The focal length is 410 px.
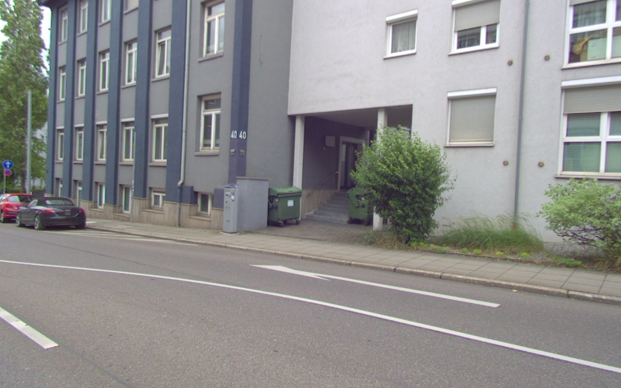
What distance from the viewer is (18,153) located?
1540 inches

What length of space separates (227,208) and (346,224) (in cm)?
488

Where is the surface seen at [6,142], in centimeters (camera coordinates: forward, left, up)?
(3383, 2538, 421)

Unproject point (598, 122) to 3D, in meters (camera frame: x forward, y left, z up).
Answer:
(10.49, -7.18, 1.73)

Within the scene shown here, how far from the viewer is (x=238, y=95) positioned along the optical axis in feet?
48.7

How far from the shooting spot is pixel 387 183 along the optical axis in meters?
10.8

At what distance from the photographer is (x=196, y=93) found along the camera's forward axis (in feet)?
54.8

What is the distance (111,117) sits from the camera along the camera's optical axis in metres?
21.2

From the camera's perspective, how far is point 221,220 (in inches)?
603

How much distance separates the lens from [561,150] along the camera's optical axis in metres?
10.9

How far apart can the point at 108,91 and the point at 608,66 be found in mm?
21573

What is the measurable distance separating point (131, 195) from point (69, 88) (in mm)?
9512

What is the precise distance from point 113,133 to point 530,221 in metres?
19.1

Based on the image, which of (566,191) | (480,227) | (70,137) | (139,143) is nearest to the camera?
(566,191)

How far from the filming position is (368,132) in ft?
72.4

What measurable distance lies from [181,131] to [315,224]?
22.3ft

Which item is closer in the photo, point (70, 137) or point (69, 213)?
point (69, 213)

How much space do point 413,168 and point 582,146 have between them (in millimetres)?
4372

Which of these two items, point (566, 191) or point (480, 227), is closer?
point (566, 191)

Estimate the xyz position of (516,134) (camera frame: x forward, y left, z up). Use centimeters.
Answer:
(1146, -564, 159)

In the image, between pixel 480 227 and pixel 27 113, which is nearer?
pixel 480 227

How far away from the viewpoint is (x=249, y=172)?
15.5 meters

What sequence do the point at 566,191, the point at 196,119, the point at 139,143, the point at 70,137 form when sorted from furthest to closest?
1. the point at 70,137
2. the point at 139,143
3. the point at 196,119
4. the point at 566,191
